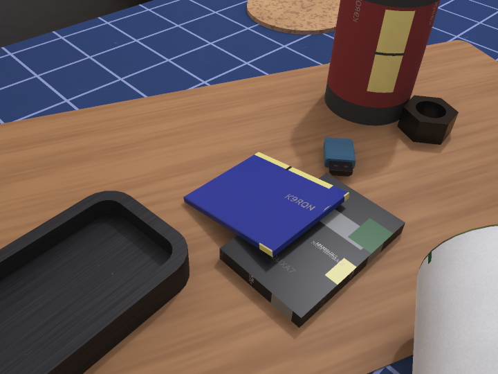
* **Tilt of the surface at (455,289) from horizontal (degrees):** 56 deg
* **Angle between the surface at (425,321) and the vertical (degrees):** 12 deg
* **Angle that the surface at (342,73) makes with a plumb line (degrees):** 0 deg
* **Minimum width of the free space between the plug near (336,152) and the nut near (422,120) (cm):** 4.4 cm
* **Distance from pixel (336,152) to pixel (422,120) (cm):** 6.4 cm
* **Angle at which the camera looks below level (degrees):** 43 deg
